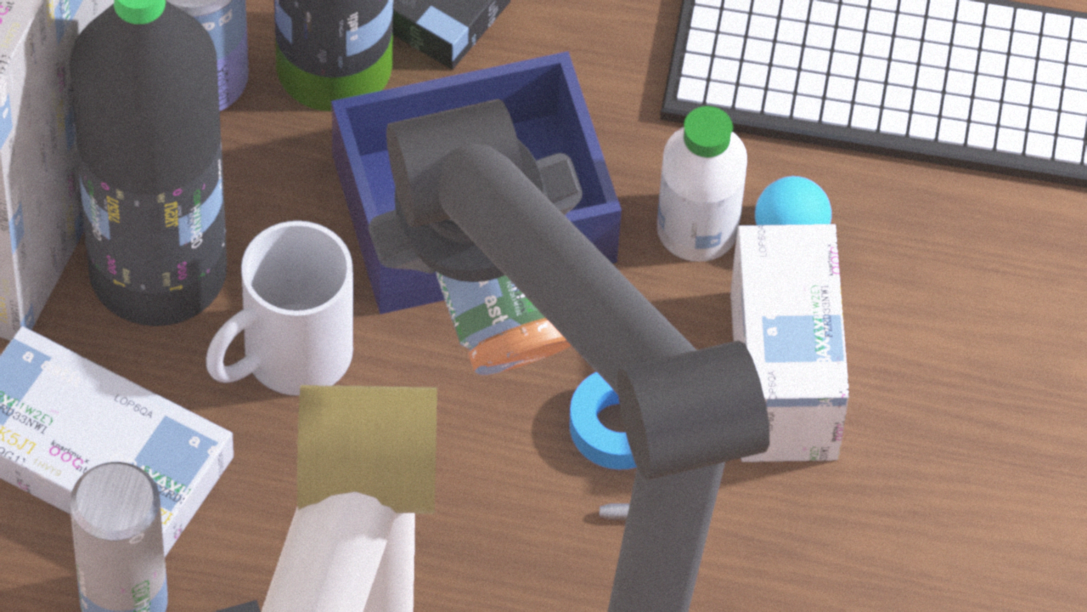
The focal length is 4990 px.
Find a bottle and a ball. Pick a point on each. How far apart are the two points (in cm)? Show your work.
Bottle: at (701, 187), depth ≈ 311.9 cm
Ball: at (792, 204), depth ≈ 315.9 cm
Difference across the image ≈ 6.0 cm
Depth difference = 315.9 - 311.9 = 4.0 cm
Distance = √(difference across the image² + depth difference²) = √(6.0² + 4.0²) = 7.2 cm
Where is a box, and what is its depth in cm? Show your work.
Position in the image: (793, 335)
Edge pixels: (781, 225), (797, 460)
Apparent size = √((797 - 781)² + (460 - 225)²) = 236 px
Actual size ≈ 14.7 cm
Depth = focal length × actual size / apparent size = 4990 × 14.7 / 236 = 310.8 cm
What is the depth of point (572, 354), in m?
3.152
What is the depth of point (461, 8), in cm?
325.1
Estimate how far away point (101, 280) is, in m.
3.135
